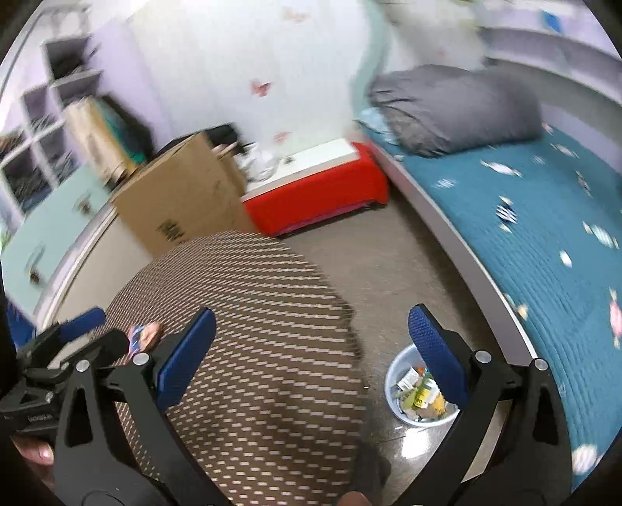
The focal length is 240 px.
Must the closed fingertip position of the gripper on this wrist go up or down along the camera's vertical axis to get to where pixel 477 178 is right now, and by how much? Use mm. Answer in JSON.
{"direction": "up", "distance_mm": 260}

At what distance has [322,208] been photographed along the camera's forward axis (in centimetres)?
135.1

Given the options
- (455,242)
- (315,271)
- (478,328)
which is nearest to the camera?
(315,271)

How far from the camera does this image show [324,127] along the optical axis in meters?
1.397

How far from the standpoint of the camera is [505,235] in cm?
50.2

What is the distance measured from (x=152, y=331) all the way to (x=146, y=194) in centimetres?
74.5

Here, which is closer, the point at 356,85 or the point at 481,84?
the point at 481,84

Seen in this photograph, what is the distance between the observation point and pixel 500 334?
1.433 ft

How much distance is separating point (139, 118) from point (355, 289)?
161.5 centimetres

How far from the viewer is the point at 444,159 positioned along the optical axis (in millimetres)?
847

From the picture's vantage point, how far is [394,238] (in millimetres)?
1214

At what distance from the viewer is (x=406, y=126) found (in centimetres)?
85.9

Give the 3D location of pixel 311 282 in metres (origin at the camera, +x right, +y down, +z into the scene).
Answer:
(-0.002, 0.048, 0.269)

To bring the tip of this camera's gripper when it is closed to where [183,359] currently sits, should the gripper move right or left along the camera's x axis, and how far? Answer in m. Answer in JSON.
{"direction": "left", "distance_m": 0.048}

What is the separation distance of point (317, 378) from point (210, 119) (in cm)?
152.0

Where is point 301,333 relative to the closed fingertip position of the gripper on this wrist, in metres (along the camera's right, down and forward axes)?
(-0.013, 0.056, 0.095)

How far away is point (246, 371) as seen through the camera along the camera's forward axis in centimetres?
20.9

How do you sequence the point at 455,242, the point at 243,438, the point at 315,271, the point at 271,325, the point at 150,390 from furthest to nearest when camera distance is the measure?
the point at 455,242 > the point at 315,271 > the point at 271,325 > the point at 243,438 > the point at 150,390

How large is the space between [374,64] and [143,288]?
5.049 feet

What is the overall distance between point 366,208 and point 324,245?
1.189 feet

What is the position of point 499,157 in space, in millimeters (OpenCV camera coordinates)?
(797, -353, 749)

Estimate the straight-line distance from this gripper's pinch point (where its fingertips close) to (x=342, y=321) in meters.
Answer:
0.105

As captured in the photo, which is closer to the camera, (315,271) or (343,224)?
(315,271)

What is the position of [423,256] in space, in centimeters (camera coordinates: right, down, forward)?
(53.1, 7.9, 106.5)

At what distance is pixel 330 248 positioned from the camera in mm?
1317

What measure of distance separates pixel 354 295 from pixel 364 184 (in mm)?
610
